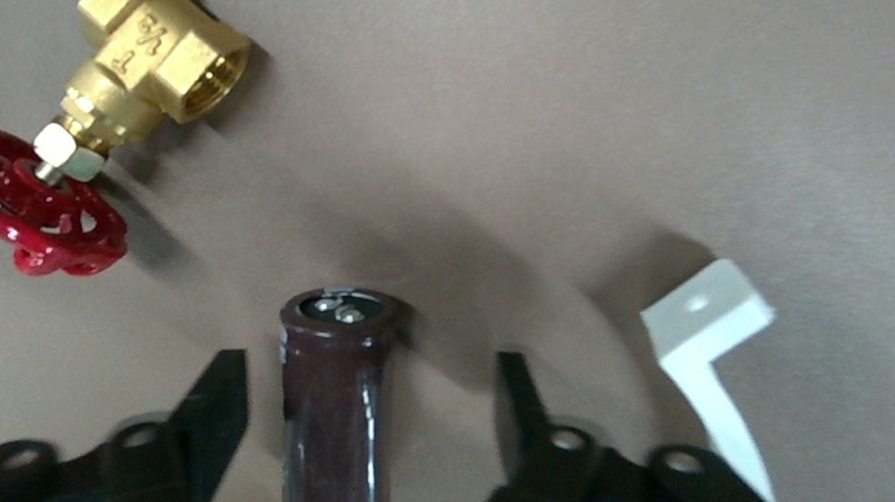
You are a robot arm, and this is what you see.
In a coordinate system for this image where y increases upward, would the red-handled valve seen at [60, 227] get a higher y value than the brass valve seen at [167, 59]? no
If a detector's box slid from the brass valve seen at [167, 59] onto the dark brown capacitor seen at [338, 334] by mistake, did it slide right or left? right
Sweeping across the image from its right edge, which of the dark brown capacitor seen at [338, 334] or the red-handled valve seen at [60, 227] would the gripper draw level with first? the dark brown capacitor
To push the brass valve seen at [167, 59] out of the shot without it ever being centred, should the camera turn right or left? right
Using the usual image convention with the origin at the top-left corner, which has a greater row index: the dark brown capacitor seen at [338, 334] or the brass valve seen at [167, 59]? the dark brown capacitor
